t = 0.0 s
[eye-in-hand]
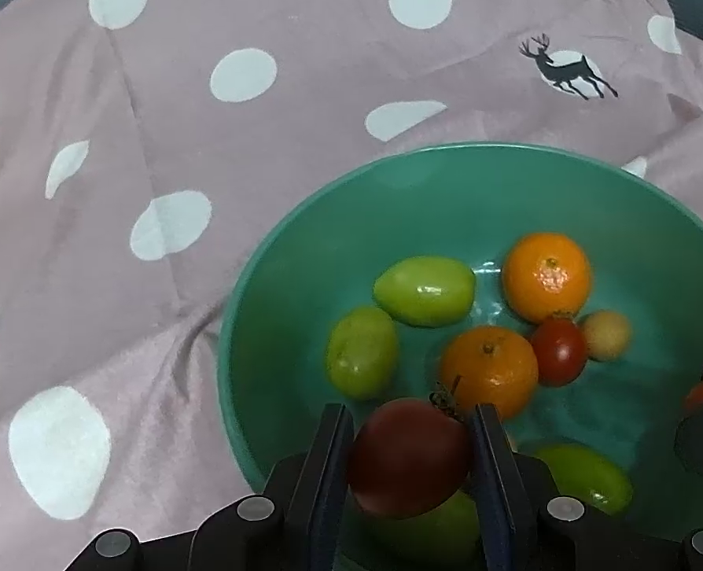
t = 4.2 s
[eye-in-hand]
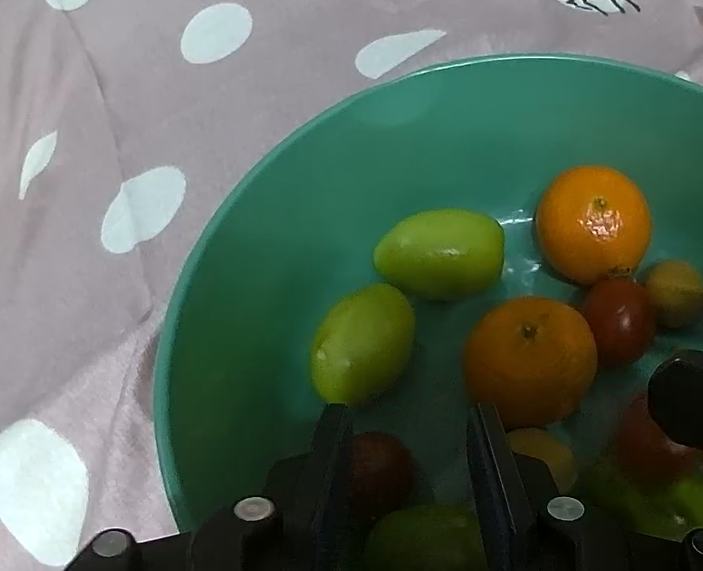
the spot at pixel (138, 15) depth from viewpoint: 14.8 inches
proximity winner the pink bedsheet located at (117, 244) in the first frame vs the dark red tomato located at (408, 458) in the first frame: the dark red tomato
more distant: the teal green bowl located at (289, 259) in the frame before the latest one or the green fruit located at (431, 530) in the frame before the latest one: the teal green bowl
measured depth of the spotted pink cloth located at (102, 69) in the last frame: 14.8 inches
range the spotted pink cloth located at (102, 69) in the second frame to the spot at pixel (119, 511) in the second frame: 15.2 inches
